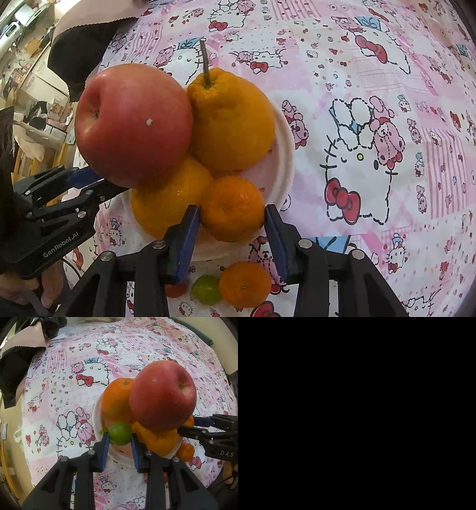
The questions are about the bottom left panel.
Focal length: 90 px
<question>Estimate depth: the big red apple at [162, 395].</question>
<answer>67 mm</answer>
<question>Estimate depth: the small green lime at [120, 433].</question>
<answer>107 mm</answer>
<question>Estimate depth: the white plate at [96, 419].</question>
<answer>165 mm</answer>
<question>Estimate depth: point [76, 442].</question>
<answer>157 mm</answer>
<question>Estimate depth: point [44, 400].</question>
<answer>183 mm</answer>
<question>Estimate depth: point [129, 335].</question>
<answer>339 mm</answer>
